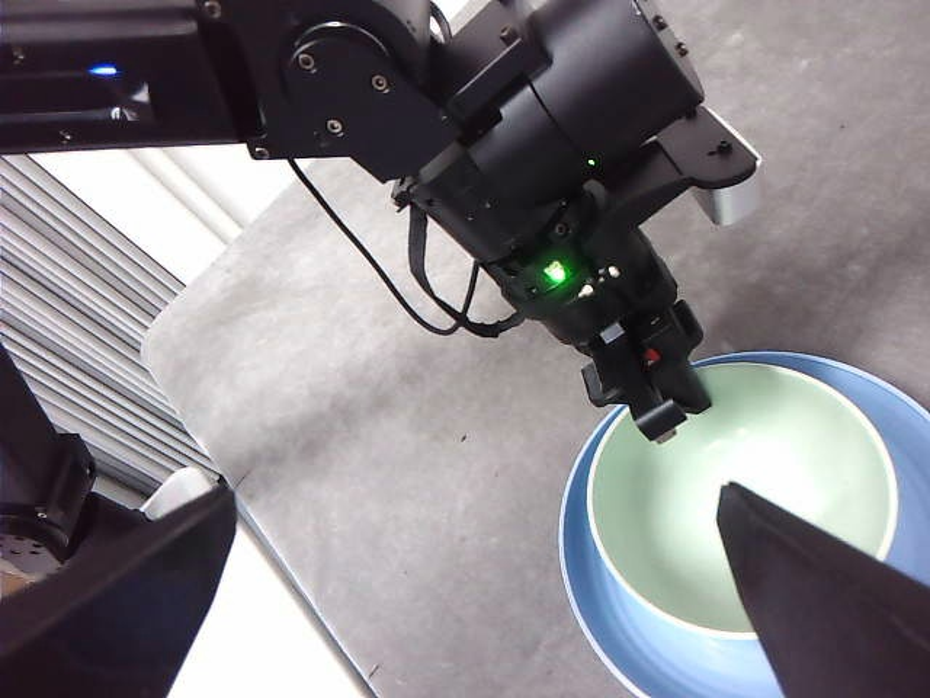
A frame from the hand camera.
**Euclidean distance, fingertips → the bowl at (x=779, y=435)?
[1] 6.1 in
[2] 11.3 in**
[2] 11.3 in

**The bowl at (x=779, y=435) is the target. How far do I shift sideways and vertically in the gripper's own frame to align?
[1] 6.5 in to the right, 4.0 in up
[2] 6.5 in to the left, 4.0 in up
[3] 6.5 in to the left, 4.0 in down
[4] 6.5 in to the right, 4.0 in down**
[4] 6.5 in to the right, 4.0 in down

